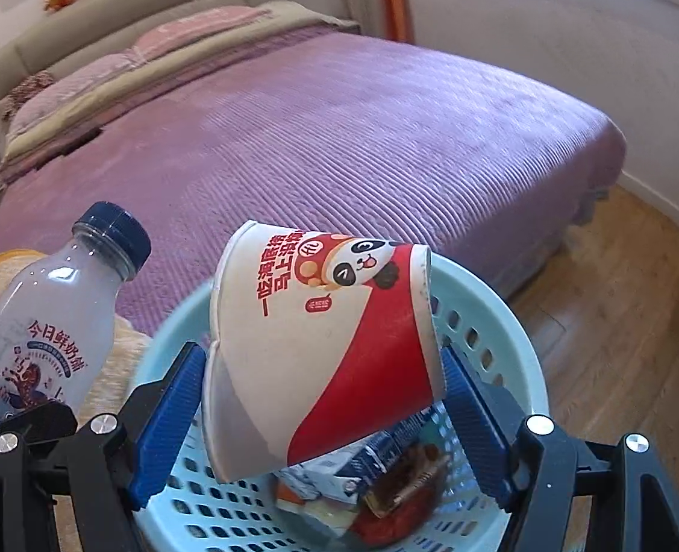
The estimated depth of pixel <129, 67> from the camera is 1.218 m.
The camera's distance to pixel <489, 269> comes out to 0.678 m.
The camera's distance to pixel <228, 175> comes out to 0.716 m.
The camera's distance to pixel <408, 511> comes out to 0.305 m.
The photo places pixel <354, 66> at a depth of 1.096 m.
From the viewpoint of this photo, pixel <208, 0> is 1.569 m away.
The camera depth at pixel <523, 425> is 0.078 m.
